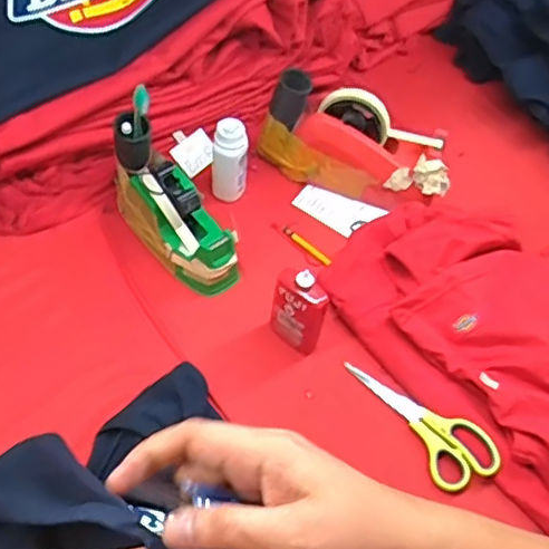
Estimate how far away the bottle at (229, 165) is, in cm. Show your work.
Endpoints: (231, 117), (227, 202)
Actual size ≈ 10.2 cm
Apparent size = sqrt((231 - 227)^2 + (202 - 117)^2) = 85 px
Focal length ≈ 660 px
Depth = focal length * actual size / apparent size = 660 * 10.2 / 85 = 79.2 cm
